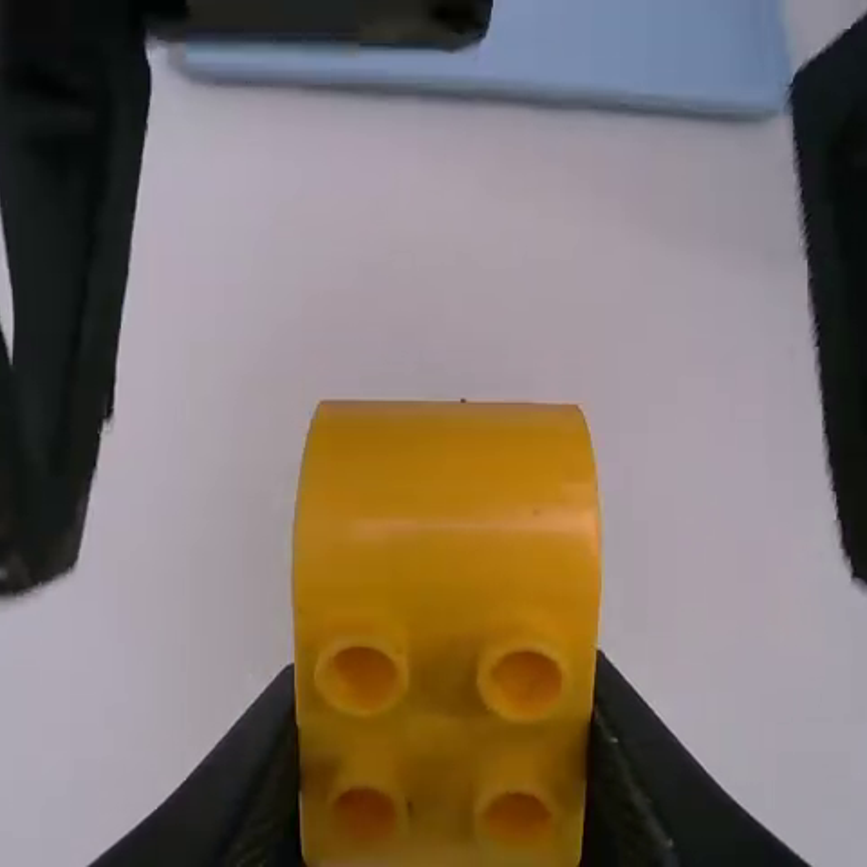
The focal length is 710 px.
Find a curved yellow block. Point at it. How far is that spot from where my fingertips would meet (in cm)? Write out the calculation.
Where the fingertips would meet: at (436, 696), depth ≈ 9.5 cm
Curved yellow block: at (447, 559), depth ≈ 7.3 cm
Forward = object depth - fingertip depth = 7.3 - 9.5 = -2.2 cm
Right of the fingertips ≈ 0.1 cm
Down from the fingertips ≈ -2.2 cm
Straight-line distance = sqrt(forward^2 + right^2 + down^2) = sqrt((-2.2)^2 + 0.1^2 + (-2.2)^2) = 3.1 cm
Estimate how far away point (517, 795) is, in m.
0.076
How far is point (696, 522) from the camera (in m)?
0.298
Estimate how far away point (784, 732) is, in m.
0.259
